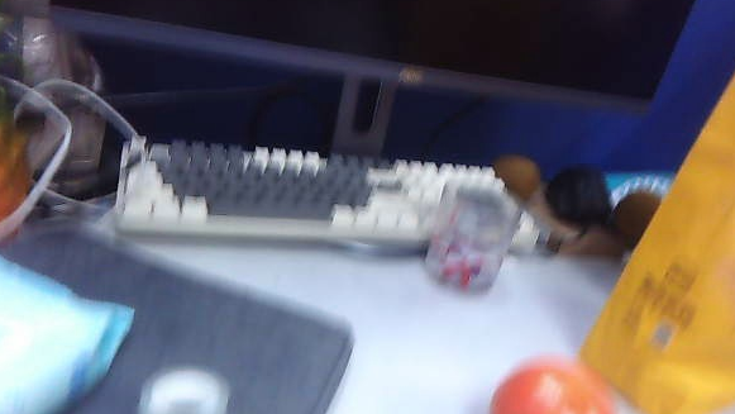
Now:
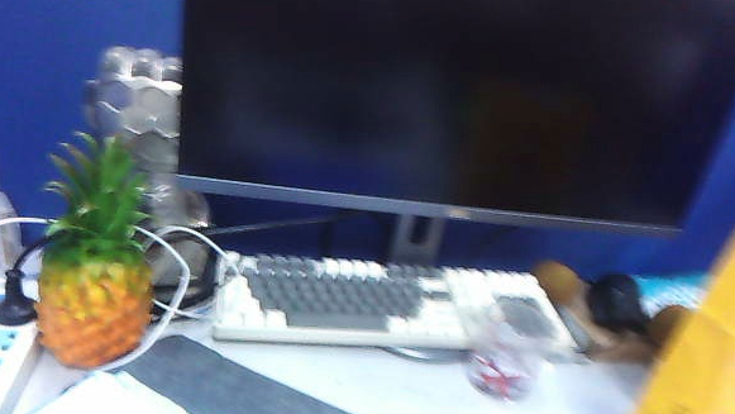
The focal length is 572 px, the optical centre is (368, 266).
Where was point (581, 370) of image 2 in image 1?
[546, 264]
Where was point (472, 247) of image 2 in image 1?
[422, 139]
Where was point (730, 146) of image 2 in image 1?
[694, 21]
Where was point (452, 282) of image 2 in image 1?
[402, 173]
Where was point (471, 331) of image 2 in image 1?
[426, 220]
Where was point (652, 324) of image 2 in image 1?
[617, 214]
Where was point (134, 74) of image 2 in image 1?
out of view
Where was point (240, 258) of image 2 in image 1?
[148, 142]
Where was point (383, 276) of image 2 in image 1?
[324, 165]
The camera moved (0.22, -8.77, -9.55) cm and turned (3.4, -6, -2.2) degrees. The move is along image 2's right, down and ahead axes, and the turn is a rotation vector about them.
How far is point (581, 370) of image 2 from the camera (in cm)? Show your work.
In image 1: (546, 264)
Lens distortion: small
Corrected for the turn = (546, 264) rotated by (-3.4, 6, 2.2) degrees = (614, 307)
Parallax in y = 307 - 370 = -63 px
Pixels from centre = 307 - 266 = 41 px
Depth = (focal length * move down - pixels from centre * move ahead) / parallax = (572 * (-8.77) - 41 * (-9.55)) / (-63) = (-5016.44 - (-391.55)) / (-63) = -4624.89 / (-63) = 73.4 cm
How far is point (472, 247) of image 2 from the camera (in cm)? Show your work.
In image 1: (422, 139)
Lens distortion: small
Corrected for the turn = (422, 139) rotated by (-3.4, 6, 2.2) degrees = (487, 176)
Parallax in y = 176 - 247 = -71 px
Pixels from centre = 176 - 266 = -90 px
Depth = (focal length * move down - pixels from centre * move ahead) / parallax = (572 * (-8.77) - (-90) * (-9.55)) / (-71) = (-5016.44 - 859.5) / (-71) = -5875.94 / (-71) = 82.8 cm
